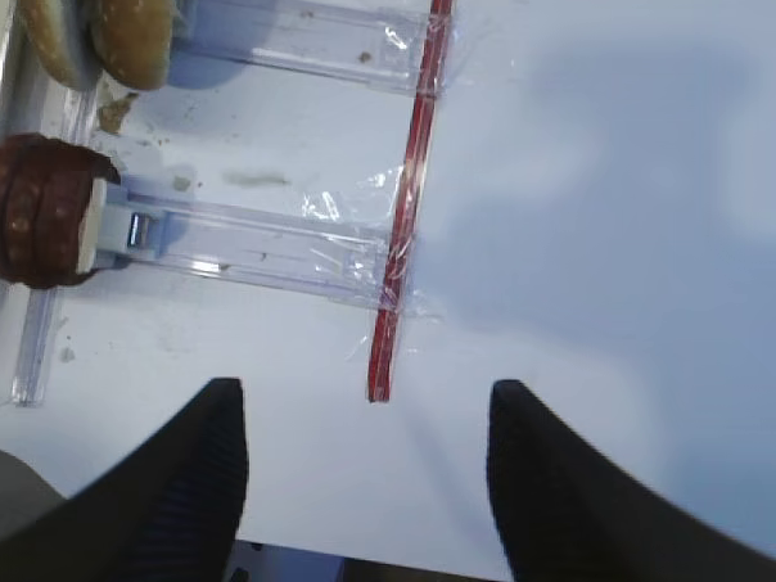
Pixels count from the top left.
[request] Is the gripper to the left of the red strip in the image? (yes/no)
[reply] yes
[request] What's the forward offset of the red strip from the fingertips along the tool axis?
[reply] In the gripper's forward direction, the gap from the tips to the red strip measures 0.202m.
